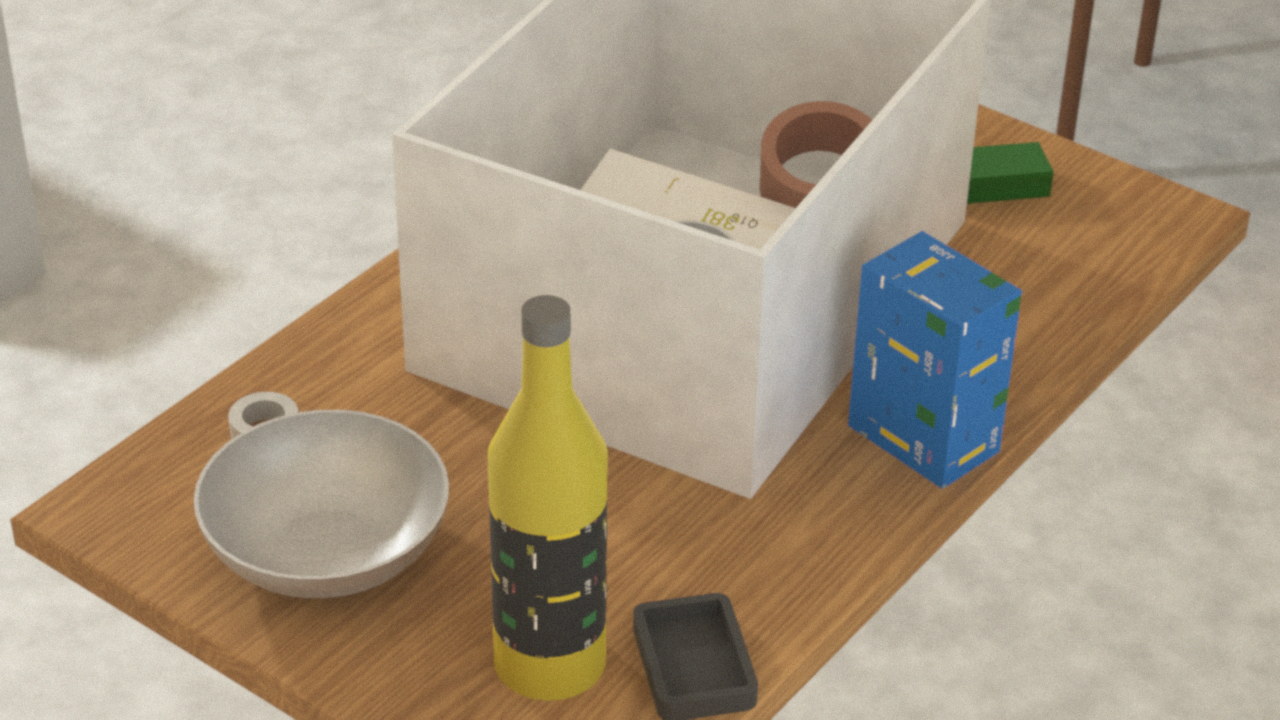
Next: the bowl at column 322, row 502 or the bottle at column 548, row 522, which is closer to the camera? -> the bottle
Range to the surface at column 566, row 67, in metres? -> around 2.02 m
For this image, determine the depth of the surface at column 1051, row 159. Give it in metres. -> around 2.19 m
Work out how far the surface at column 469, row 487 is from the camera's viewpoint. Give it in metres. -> around 1.85 m
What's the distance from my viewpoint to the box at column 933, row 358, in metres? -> around 1.80 m
